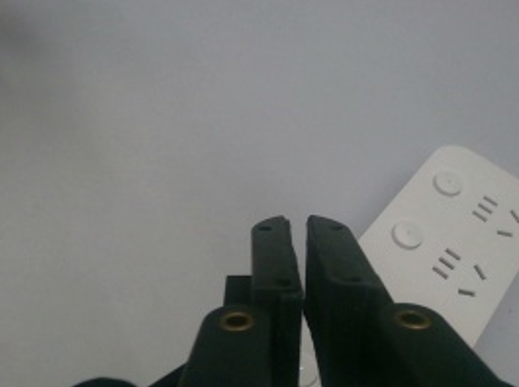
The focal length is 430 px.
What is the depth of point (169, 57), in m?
0.306
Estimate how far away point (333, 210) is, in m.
0.251
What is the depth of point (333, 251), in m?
0.086
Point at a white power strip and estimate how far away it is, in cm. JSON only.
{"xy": [447, 241], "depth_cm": 20.8}
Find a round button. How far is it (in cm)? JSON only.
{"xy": [408, 237], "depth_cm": 20.6}
